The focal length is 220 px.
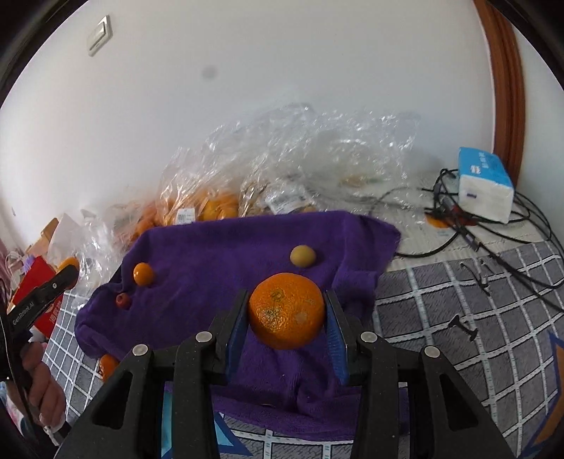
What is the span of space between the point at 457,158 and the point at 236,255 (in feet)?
1.43

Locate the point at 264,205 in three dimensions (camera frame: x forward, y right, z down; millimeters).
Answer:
(283, -28, -46)

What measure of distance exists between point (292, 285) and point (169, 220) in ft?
1.11

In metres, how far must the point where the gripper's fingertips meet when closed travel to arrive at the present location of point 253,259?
0.13

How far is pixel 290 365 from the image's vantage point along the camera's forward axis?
0.475 feet

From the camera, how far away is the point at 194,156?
323 mm

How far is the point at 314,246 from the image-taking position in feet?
0.78

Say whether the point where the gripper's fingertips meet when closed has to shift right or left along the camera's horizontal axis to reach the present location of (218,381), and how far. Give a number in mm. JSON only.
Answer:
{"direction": "left", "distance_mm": 25}

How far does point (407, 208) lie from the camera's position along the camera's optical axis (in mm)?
255

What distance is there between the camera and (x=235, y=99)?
1.015ft

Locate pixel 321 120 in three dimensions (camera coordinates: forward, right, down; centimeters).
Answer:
(26.8, 4.9, -16.7)

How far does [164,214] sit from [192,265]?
16.0 cm

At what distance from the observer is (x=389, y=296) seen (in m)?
0.18

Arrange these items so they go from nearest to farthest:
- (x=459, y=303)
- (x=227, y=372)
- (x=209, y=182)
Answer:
(x=227, y=372) < (x=459, y=303) < (x=209, y=182)

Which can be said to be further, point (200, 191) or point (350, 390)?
point (200, 191)

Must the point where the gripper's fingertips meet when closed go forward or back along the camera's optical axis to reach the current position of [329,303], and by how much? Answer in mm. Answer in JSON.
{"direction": "back", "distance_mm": 28}

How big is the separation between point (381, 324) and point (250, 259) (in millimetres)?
162

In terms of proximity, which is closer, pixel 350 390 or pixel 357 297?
pixel 350 390

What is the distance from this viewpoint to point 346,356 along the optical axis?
0.220ft

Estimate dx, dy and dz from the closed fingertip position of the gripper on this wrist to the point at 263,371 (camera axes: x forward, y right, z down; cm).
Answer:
(1.9, -1.9, 6.6)

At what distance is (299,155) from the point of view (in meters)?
0.29

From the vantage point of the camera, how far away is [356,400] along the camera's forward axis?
0.09 m

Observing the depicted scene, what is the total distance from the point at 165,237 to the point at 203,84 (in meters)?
0.27

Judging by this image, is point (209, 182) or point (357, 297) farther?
point (209, 182)

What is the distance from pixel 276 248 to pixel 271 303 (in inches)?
6.20

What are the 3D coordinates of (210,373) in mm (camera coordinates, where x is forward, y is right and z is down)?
(61, -26, 45)

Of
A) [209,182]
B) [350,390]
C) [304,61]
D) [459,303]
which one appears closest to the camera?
[350,390]
